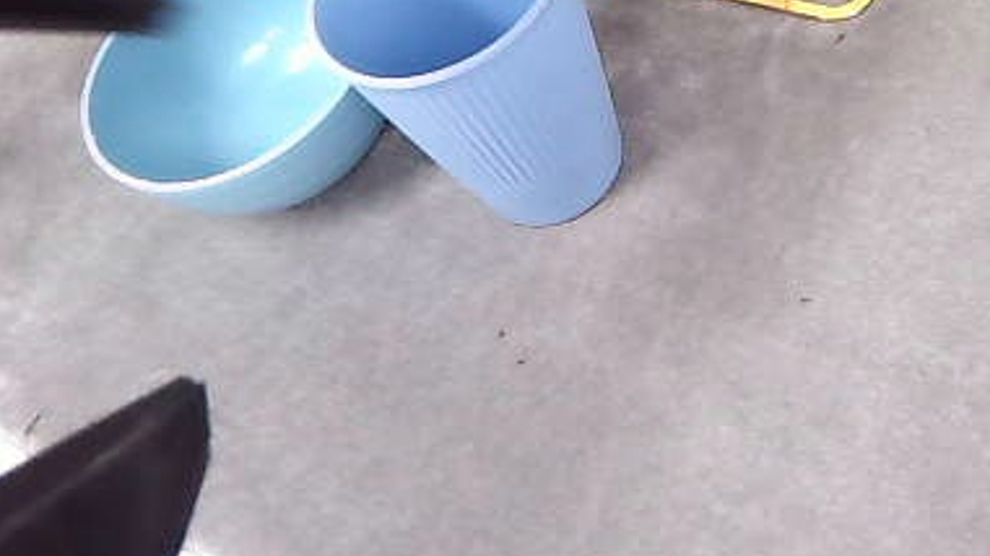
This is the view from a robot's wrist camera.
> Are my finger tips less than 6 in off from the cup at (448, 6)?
no
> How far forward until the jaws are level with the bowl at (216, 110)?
343 mm forward.
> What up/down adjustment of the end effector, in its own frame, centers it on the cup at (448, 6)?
30 mm down.
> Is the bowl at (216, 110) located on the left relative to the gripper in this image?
yes
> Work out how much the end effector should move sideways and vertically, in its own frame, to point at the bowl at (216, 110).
171 mm left and 92 mm down.
